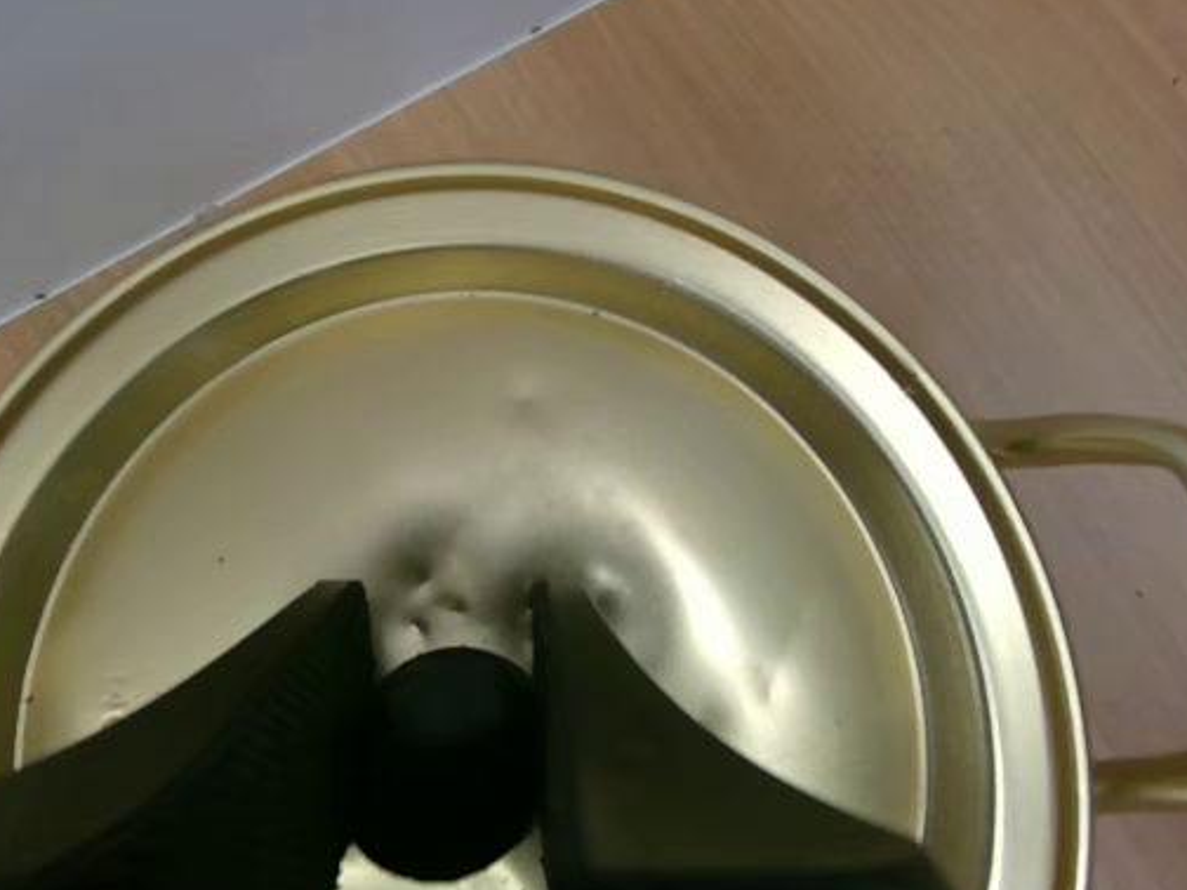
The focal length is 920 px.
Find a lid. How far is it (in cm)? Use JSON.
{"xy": [721, 509], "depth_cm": 13.5}
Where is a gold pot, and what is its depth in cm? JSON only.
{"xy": [1009, 639], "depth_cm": 12.7}
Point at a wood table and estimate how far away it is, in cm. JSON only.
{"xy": [1098, 109], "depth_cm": 22.0}
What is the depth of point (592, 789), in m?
0.066
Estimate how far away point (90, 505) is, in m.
0.140
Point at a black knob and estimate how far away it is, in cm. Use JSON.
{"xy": [448, 768], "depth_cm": 11.0}
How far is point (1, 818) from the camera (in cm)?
6.3
